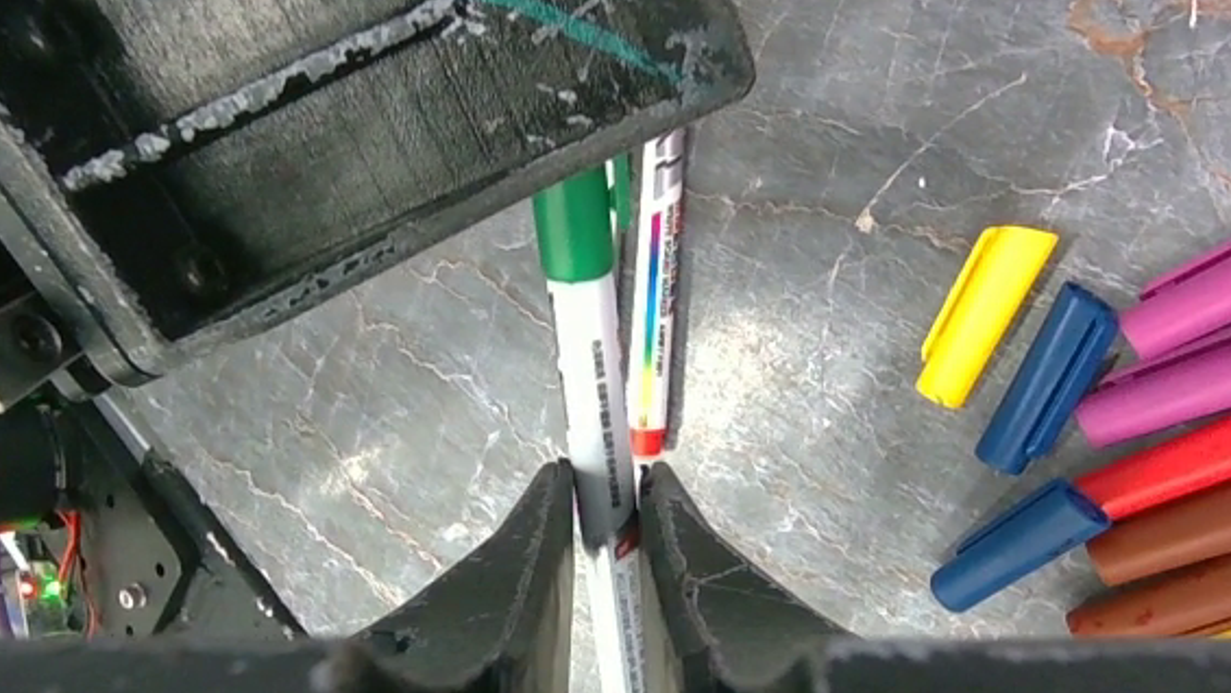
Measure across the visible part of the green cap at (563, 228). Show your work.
True span ≈ 1.0 cm
Edges: (536, 233), (608, 222)
Apparent span = √((608 - 536)² + (233 - 222)²) = 73 px
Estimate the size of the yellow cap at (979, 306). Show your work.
True span ≈ 4.1 cm
Edges: (928, 398), (1024, 227)
Apparent span = √((1024 - 928)² + (398 - 227)²) = 196 px
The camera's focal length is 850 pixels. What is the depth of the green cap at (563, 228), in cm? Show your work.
Depth = focal length × true span / apparent span = 850 × 1.0 / 73 = 11.6 cm
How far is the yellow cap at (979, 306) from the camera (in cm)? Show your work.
Depth = focal length × true span / apparent span = 850 × 4.1 / 196 = 17.8 cm
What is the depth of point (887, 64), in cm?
19.4
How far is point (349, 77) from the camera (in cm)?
10.0
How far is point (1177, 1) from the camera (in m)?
0.166
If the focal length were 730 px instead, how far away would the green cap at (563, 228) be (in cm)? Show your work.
Depth = focal length × true span / apparent span = 730 × 1.0 / 73 = 10.0 cm
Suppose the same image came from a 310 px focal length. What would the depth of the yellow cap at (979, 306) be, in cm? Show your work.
Depth = focal length × true span / apparent span = 310 × 4.1 / 196 = 6.5 cm
